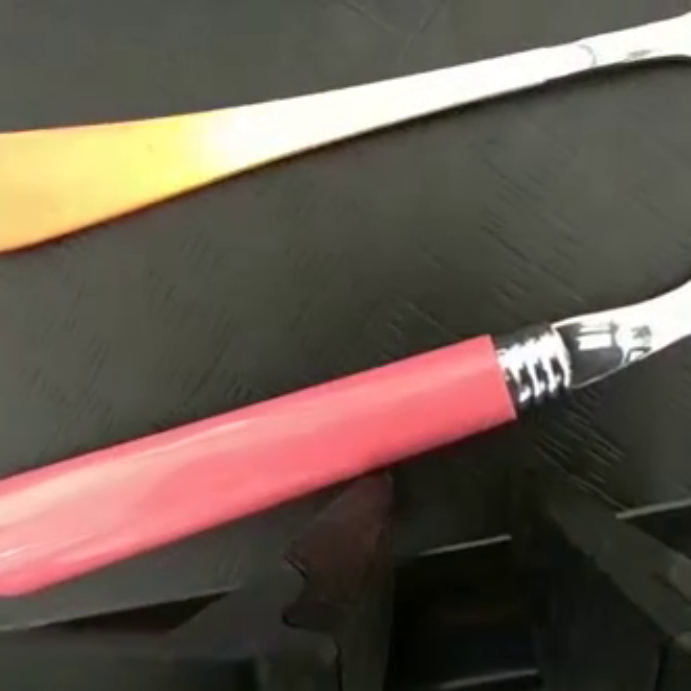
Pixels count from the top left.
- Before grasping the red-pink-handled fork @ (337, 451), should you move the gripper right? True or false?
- False
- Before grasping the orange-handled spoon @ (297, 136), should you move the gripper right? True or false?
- False
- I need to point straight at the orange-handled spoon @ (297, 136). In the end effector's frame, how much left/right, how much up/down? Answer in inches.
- Move the gripper 0.9 in to the left and 2.2 in up.
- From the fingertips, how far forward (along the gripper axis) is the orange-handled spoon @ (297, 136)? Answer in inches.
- The orange-handled spoon @ (297, 136): 0.4 in.
